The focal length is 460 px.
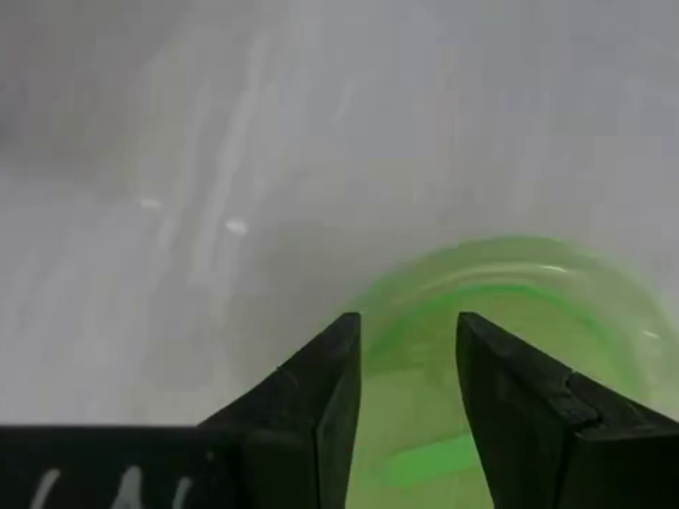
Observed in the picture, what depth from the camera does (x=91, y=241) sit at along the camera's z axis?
16.7 cm

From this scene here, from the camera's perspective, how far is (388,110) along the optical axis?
17.8cm

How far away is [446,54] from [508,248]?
0.082m

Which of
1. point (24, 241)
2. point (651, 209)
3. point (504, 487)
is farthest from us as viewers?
point (651, 209)

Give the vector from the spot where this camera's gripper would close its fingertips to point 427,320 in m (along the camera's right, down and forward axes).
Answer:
(0.017, 0.006, 0.071)

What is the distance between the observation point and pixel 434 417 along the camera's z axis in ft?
0.587

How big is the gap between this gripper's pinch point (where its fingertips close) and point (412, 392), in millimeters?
78

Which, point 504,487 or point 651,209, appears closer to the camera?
point 504,487

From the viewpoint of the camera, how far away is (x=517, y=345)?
0.267ft

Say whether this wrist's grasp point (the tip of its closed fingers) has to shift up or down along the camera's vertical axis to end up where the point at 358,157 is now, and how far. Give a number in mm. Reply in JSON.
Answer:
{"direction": "up", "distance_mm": 57}

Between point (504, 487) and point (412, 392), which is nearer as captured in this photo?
point (504, 487)

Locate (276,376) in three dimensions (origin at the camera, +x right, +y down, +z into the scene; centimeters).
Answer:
(-1.0, 1.9, 7.4)

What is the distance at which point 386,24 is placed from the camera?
17.8 centimetres

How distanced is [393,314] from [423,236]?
33 millimetres

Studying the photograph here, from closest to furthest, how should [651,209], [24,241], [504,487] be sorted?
[504,487], [24,241], [651,209]

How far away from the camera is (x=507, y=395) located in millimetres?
75

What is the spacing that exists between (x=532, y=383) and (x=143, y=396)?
14.6 cm

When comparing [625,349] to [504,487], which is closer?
[504,487]

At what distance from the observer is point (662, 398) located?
0.627 ft

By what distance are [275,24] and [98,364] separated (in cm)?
14.0

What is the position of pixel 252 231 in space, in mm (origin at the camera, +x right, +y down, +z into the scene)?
(-32, -9, 173)

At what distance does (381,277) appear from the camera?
0.583 ft

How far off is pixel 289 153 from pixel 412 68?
0.059 metres

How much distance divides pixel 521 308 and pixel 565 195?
5.1 cm

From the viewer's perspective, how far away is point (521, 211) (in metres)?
0.184

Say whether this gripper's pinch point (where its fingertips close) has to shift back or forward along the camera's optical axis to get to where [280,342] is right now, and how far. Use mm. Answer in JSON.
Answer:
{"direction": "forward", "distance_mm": 66}

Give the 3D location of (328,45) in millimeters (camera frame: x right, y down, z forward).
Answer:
(-4, -80, 176)
